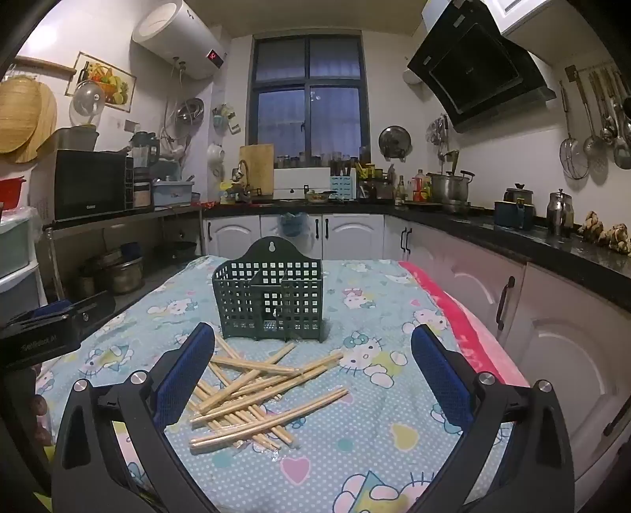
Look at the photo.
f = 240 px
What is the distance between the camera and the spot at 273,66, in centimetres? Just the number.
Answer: 186.2
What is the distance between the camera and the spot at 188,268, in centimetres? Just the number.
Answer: 76.3
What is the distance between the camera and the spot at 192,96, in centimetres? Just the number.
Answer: 154.1
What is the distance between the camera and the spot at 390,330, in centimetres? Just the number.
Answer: 39.6
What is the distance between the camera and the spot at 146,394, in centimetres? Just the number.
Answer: 5.6
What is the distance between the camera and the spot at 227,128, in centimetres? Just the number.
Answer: 189.3
